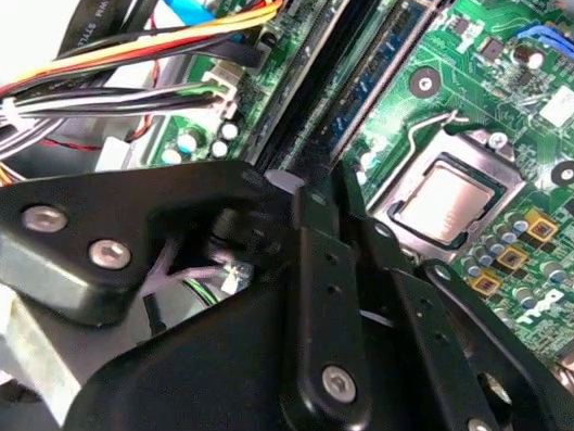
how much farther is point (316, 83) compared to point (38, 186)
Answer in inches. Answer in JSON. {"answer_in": 3.3}
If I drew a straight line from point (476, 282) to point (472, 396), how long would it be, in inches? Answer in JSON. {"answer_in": 5.5}
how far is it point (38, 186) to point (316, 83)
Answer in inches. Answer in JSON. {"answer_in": 4.4}
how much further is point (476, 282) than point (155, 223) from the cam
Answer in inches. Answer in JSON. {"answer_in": 4.5}
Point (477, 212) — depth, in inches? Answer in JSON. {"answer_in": 7.2}
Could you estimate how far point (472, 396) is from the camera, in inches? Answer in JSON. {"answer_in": 3.0}
